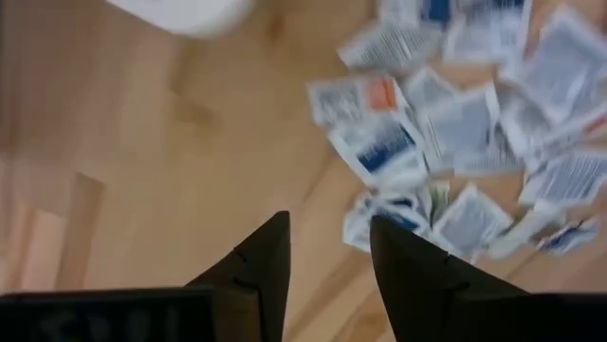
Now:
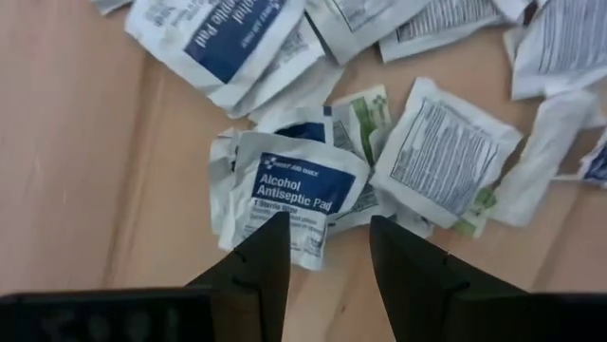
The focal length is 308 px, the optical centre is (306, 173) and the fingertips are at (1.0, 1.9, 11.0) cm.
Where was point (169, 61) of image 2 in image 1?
[347, 160]
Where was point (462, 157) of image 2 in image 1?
[478, 227]
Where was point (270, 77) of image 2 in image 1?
[395, 175]
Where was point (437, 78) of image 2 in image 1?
[480, 186]
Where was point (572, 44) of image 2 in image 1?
[558, 187]
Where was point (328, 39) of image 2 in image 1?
[430, 164]
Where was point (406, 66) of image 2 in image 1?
[465, 178]
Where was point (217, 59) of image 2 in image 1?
[371, 163]
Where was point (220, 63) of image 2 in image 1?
[372, 165]
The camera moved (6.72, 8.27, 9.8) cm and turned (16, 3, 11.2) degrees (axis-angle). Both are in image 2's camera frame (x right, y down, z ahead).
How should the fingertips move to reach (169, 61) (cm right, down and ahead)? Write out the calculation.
Match in image 1: (347, 160)
Lens distortion: small
Corrected for the turn = (347, 160) rotated by (-16, -3, -11.2) degrees = (337, 240)
Shift in y = 240 - 61 = 179 px
Pixels from centre = 240 - 173 = 67 px
Depth = (focal length · move down - pixels from centre · move ahead) / shift = (308 · 8.27 - 67 · 9.8) / 179 = (2547.16 - 656.6) / 179 = 1890.56 / 179 = 10.6 cm
Right of the camera = (x - centre x) · depth / focal length = (169 - 306) · 10.6 / 308 = -4.7 cm
Down from the camera = (y - centre y) · depth / focal length = (61 - 173) · 10.6 / 308 = -3.9 cm
From the fingertips = (right, down, depth) - fingertips = (-4.7, -3.9, 10.6) - (1.0, 1.9, 11.0) = (-5.7, -5.8, -0.4) cm
If I closed now, would that point be between the fingertips? no
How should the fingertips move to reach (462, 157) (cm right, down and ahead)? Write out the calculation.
Match in image 1: (478, 227)
Lens distortion: small
Corrected for the turn = (478, 227) rotated by (-16, -3, -11.2) degrees = (486, 283)
Shift in y = 283 - 157 = 126 px
Pixels from centre = 283 - 173 = 110 px
Depth = (focal length · move down - pixels from centre · move ahead) / shift = (308 · 8.27 - 110 · 9.8) / 126 = (2547.16 - 1078) / 126 = 1469.16 / 126 = 11.7 cm
Right of the camera = (x - centre x) · depth / focal length = (462 - 306) · 11.7 / 308 = 5.9 cm
Down from the camera = (y - centre y) · depth / focal length = (157 - 173) · 11.7 / 308 = -0.6 cm
From the fingertips = (right, down, depth) - fingertips = (5.9, -0.6, 11.7) - (1.0, 1.9, 11.0) = (4.9, -2.5, 0.7) cm
If I closed now, would that point be between the fingertips? no
